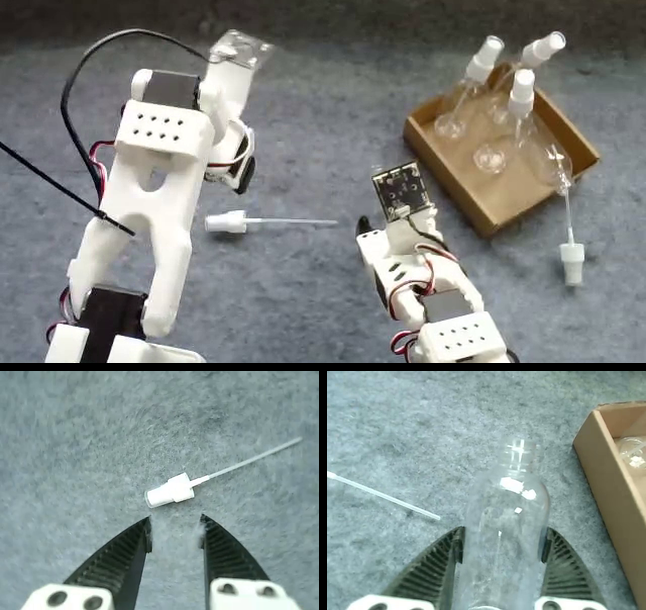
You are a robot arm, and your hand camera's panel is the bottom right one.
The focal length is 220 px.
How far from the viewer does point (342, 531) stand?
15.7 centimetres

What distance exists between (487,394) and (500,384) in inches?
0.78

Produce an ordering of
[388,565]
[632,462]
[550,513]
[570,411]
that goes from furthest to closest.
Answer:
[570,411]
[632,462]
[550,513]
[388,565]

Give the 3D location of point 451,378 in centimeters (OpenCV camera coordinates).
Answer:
(-4.0, -11.2, 22.5)

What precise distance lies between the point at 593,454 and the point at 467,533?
11.6cm

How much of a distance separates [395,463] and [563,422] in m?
0.156

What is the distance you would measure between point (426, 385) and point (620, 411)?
0.174 meters

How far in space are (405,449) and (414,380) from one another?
7.9cm

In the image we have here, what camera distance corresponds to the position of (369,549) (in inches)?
6.07

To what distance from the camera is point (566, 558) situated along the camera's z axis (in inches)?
4.06

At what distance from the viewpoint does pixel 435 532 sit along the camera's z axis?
16.2 cm

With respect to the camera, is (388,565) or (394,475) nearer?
(388,565)

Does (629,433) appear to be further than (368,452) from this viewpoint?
Yes

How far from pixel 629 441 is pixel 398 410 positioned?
8.35 inches

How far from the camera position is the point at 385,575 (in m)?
0.149

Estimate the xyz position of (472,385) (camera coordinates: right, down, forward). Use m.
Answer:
(-0.020, -0.104, 0.223)

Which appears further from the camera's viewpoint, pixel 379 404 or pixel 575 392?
pixel 575 392

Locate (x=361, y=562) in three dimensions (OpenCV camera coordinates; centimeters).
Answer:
(-8.7, 4.8, 15.1)

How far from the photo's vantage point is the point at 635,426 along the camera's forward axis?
0.198 meters

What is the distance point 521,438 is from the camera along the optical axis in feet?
0.667

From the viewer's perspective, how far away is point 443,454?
0.189 metres

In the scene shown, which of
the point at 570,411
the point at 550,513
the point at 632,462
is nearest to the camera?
the point at 550,513

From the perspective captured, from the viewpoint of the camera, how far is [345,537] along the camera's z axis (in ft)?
0.513
